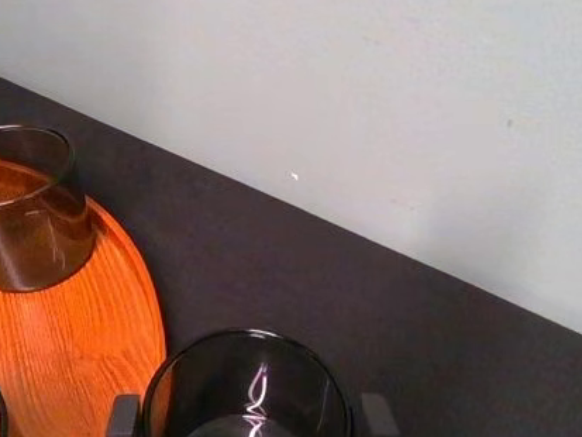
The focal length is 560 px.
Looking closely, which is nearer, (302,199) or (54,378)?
(54,378)

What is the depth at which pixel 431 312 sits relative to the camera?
293mm

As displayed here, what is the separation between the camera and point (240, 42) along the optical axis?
0.31 m

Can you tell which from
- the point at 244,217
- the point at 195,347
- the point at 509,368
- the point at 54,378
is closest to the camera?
the point at 195,347

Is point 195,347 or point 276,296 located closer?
point 195,347

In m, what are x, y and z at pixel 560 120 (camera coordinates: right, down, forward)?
(0.113, -0.041, 0.249)

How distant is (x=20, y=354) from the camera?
24.6 cm

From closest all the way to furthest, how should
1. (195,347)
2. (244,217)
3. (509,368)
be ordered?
(195,347) < (509,368) < (244,217)

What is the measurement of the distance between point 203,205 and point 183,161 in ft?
0.17

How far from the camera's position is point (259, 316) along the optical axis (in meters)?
0.28

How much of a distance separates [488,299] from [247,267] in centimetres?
12.9

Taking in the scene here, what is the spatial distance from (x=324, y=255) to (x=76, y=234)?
0.450 feet

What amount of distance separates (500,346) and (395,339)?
0.05 metres

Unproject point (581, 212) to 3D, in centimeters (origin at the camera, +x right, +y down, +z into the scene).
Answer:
(13.0, -0.3, 26.5)

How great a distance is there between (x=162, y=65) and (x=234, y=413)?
0.23 meters

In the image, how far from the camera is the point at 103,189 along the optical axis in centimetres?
35.3

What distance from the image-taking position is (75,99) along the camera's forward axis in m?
0.42

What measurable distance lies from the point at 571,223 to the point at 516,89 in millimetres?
69

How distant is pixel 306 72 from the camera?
0.30 meters

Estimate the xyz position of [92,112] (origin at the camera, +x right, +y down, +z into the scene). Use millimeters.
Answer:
(-153, -82, 418)

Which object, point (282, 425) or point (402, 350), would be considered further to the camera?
point (402, 350)

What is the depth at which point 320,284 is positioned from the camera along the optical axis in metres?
0.30

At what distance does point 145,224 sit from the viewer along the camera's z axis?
329mm
